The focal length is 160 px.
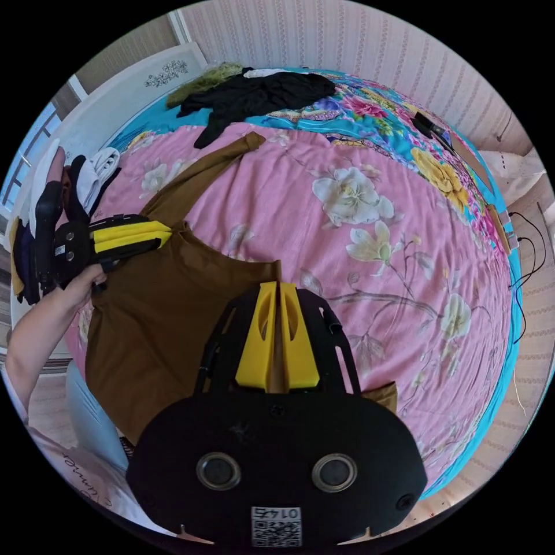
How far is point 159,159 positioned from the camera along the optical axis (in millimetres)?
274

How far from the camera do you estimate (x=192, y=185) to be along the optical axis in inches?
9.25

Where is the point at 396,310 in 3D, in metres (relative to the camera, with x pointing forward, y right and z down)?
(0.179, 0.159, 0.036)

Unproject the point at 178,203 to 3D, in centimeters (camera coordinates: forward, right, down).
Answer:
(23.3, -17.1, -13.8)

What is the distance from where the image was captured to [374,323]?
18.2 centimetres

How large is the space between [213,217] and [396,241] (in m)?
0.276

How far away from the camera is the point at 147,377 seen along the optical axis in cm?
18.7

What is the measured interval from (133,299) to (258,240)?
239 mm

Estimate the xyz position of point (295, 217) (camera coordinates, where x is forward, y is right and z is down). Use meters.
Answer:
(0.213, 0.025, -0.090)

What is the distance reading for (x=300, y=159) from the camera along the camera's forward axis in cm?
23.0

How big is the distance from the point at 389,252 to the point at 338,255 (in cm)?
7.7

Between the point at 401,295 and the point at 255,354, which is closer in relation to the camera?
the point at 255,354

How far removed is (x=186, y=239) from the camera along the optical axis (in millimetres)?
222

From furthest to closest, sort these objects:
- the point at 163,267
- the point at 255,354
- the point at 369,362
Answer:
the point at 163,267
the point at 369,362
the point at 255,354

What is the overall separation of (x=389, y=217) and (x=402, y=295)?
117mm

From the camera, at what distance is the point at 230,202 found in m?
0.224

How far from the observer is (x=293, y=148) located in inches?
9.65

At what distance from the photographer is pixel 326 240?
0.203m

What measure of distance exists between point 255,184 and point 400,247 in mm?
238

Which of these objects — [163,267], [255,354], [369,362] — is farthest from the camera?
[163,267]

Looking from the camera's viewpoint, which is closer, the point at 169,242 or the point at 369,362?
the point at 369,362

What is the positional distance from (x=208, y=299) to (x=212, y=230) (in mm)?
104
